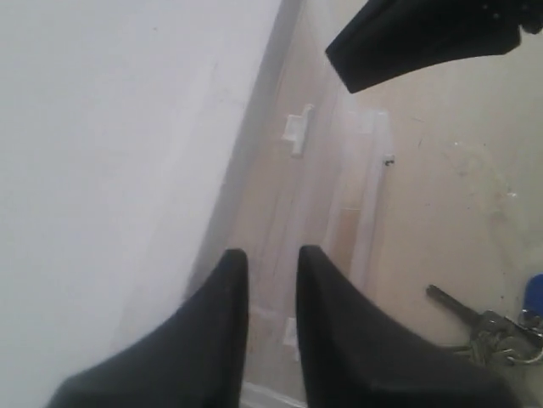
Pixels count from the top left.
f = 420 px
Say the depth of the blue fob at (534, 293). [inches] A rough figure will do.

approx. 12 inches

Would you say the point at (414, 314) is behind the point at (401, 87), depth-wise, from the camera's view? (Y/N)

N

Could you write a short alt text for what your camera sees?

Black gripper fingers above a beige surface with a clear plastic item, a bunch of keys and a large white object.

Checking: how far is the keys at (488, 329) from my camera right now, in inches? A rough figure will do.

approx. 12 inches

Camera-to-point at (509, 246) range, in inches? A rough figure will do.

approx. 12 inches

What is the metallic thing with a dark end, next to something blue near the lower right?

It looks like a bunch of keys.

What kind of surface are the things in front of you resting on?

A beige tabletop-like surface.

